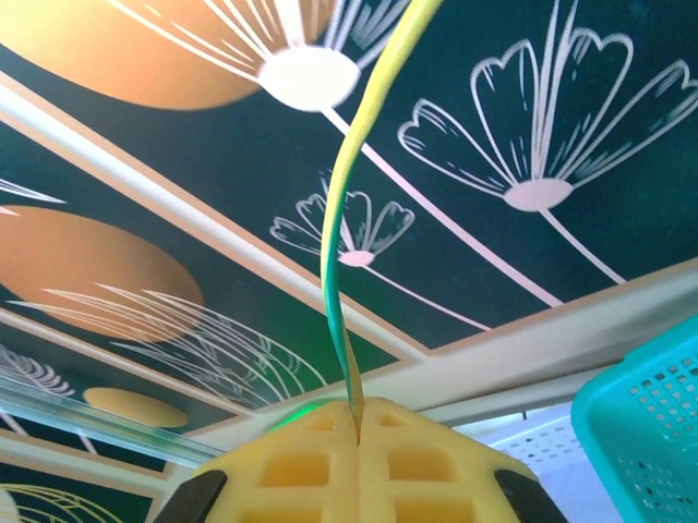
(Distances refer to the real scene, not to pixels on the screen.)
[INFO] line length the spot at pixel 245,216 to the spot at pixel 390,453: 296 mm.
[INFO] the spot at pixel 283,417 or the spot at pixel 156,421 farther away: The spot at pixel 156,421.
[INFO] distance to the spot at pixel 235,416 minus distance to the spot at pixel 76,359: 119 mm.
[INFO] camera range to the spot at pixel 662,244: 321 mm.
[INFO] which farther the spot at pixel 245,216 vs the spot at pixel 390,453: The spot at pixel 245,216.
[INFO] the spot at pixel 235,416 ↔ the spot at pixel 283,417 distance: 94 mm.
